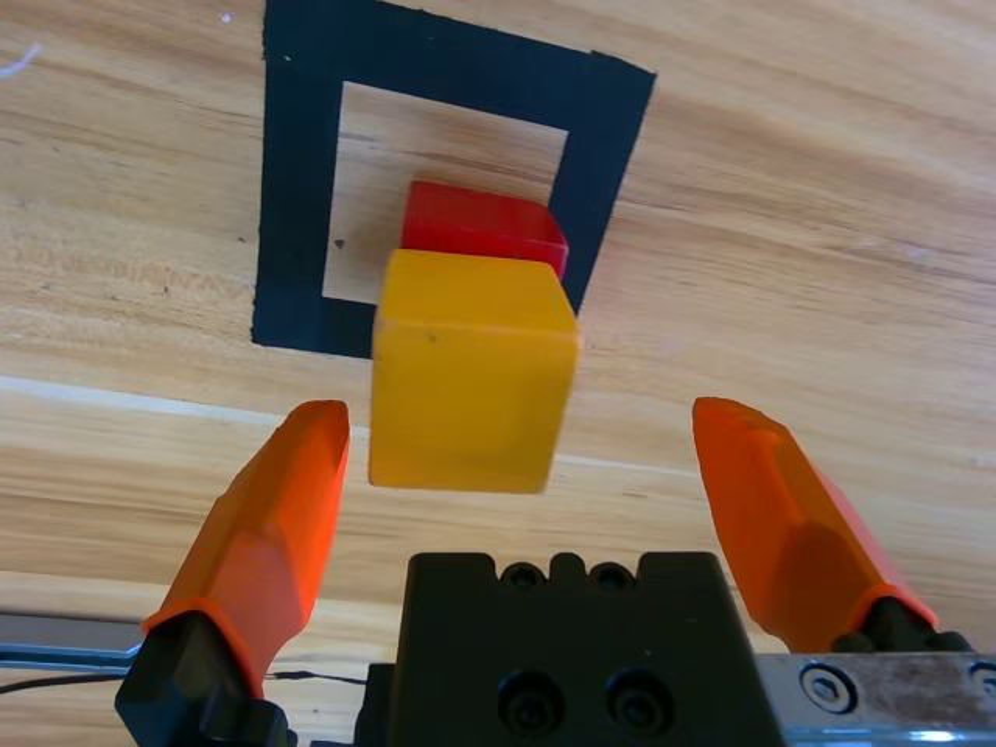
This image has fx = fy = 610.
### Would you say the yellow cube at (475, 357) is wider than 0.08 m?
No.

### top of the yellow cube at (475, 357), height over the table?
Around 0.082 m.

